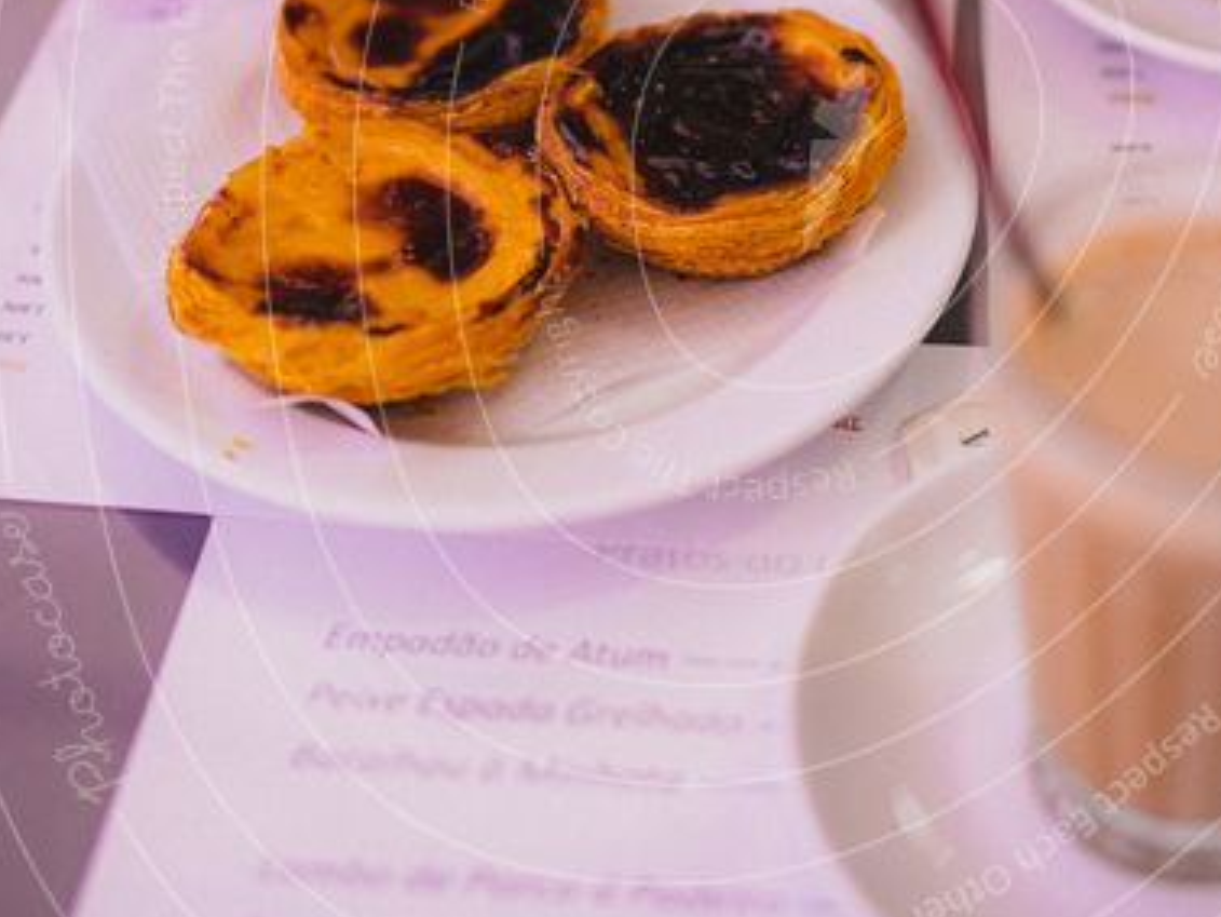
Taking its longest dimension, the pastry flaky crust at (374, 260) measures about 3 in.
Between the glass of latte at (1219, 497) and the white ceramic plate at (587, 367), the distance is 6 in.
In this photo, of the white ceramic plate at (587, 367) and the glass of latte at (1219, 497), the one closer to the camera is the glass of latte.
